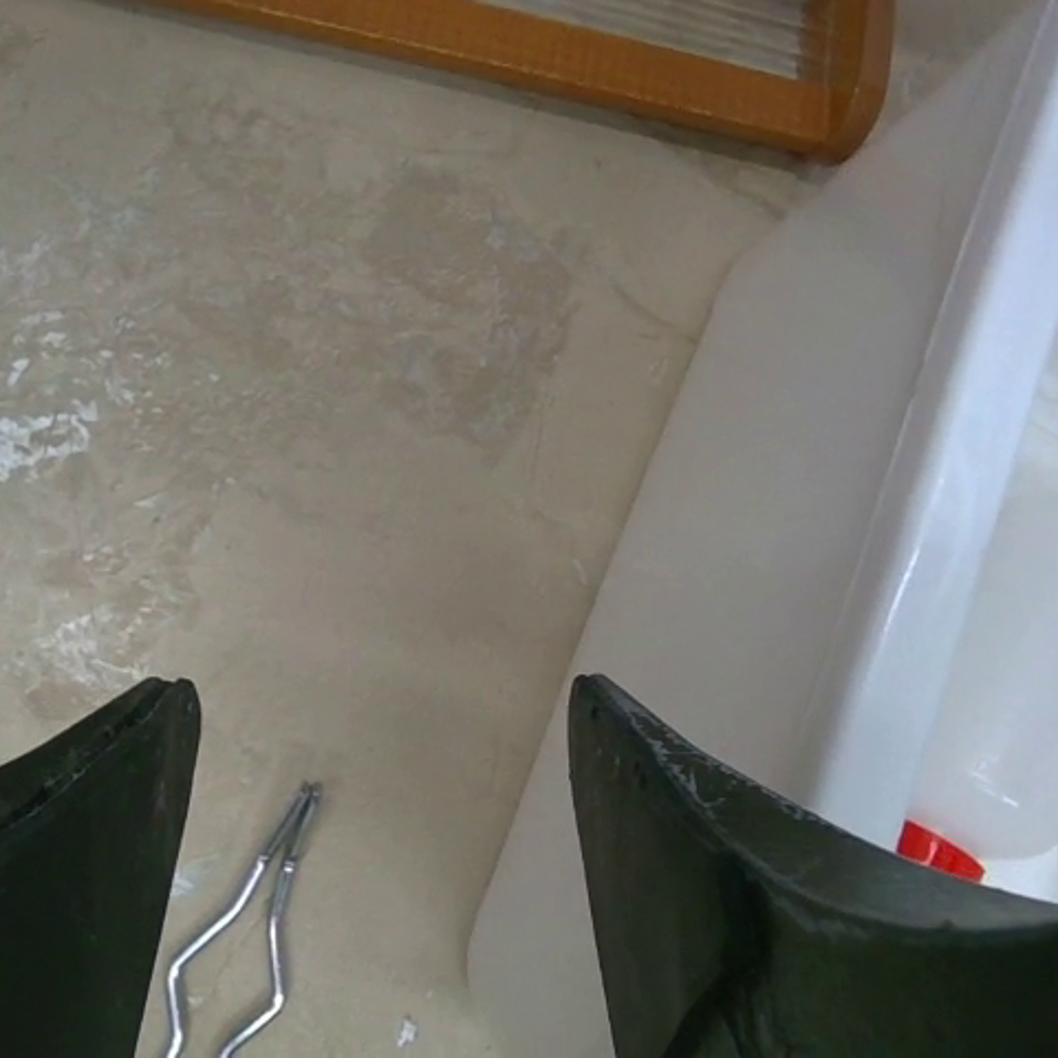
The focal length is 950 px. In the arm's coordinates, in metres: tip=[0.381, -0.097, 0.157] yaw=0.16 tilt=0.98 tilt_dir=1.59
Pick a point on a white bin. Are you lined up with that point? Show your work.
White bin: pixel (1041, 314)
Where the gripper would land if lowered straight down: (304, 672)
Error right in the image ≈ 0.097 m
Error up in the image ≈ 0.057 m
Image right, in the arm's axes = (cos(yaw), sin(yaw)) = (cos(0.16), sin(0.16)) = (0.987, 0.159)
Image up, in the arm's axes = (-sin(yaw), cos(yaw)) = (-0.159, 0.987)
Move = error right × image right + error up × image up = 0.097 × (0.987, 0.159) + 0.057 × (-0.159, 0.987) = (0.087, 0.072) m
Goal = tip + move = (0.381, -0.097) + (0.087, 0.072) = (0.468, -0.025) m
Distance to move = √(0.087² + 0.072²) = 0.113 m
Lined up (within 0.02 m)? 0.113 ≥ 0.02, so no
